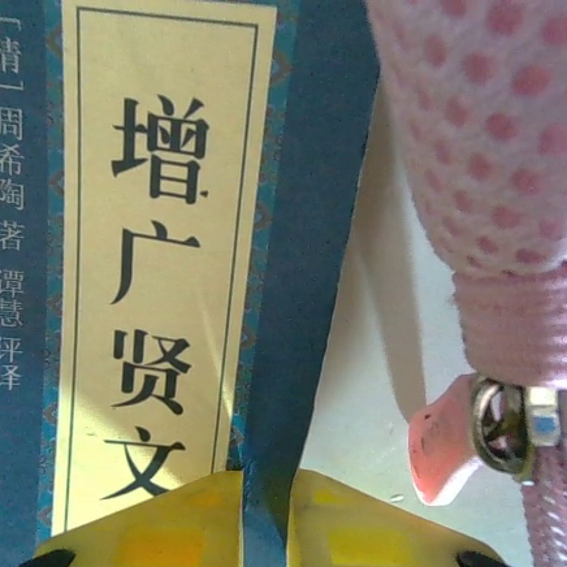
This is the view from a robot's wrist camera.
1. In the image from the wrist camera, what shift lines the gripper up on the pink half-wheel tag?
right 0.9 inches / up 1.0 inches
